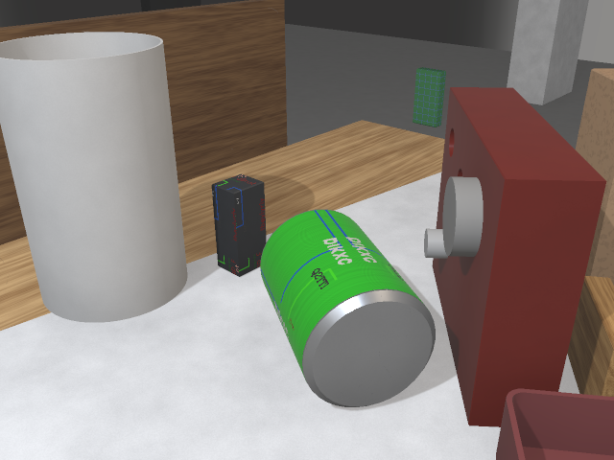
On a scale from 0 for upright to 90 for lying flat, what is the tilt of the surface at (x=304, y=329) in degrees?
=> 24
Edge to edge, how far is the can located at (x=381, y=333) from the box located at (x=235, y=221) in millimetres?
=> 51
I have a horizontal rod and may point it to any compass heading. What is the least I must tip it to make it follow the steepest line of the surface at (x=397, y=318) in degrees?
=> 90
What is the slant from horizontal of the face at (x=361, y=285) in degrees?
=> 5
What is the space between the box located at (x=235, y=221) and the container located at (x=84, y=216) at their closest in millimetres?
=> 24
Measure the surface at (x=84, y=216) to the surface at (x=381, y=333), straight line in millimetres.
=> 194
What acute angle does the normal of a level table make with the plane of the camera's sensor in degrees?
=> 26
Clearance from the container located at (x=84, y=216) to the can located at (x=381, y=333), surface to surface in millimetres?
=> 68
